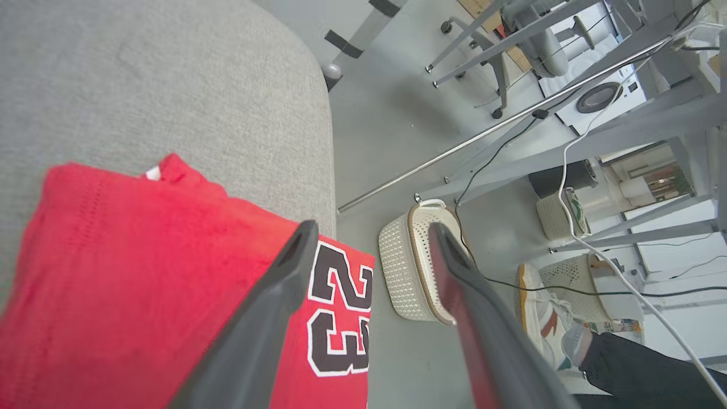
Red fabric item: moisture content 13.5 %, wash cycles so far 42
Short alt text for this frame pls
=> Gripper over red number 23 fabric
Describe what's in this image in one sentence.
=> A gripper's two dark fingers are over a red piece of fabric with a black and white 23 on it, lying on a grey upholstered surface, with woven-look baskets, desk frames, cables and a person's foot in the room beyond.
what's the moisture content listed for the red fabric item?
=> 13.5 %
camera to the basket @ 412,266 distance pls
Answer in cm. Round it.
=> I'd say 78 centimeters.
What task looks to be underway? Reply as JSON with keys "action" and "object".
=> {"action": "handling, possibly picking up or folding", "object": "red fabric with a number on it"}
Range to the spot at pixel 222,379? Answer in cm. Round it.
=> That's 6 centimeters.
